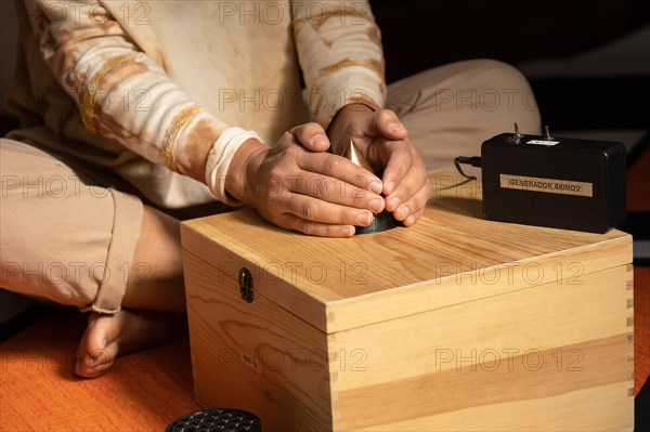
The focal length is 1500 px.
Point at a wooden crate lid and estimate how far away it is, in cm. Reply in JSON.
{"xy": [400, 259], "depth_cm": 132.1}
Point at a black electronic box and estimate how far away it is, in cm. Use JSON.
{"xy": [554, 181], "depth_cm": 136.9}
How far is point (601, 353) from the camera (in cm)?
135.4
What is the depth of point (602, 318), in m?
1.34
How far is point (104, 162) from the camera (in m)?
1.73
